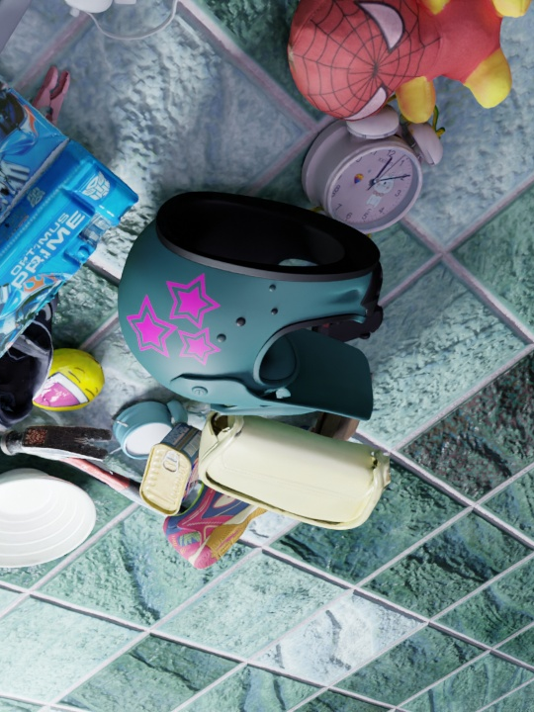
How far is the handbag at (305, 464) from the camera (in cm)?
103.9
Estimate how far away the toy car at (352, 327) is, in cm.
106.4
